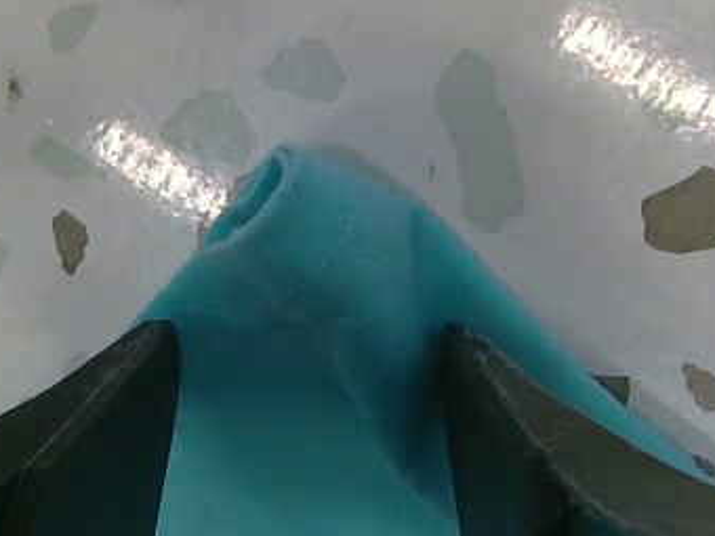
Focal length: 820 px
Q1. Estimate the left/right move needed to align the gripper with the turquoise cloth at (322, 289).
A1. right by 0.3 centimetres

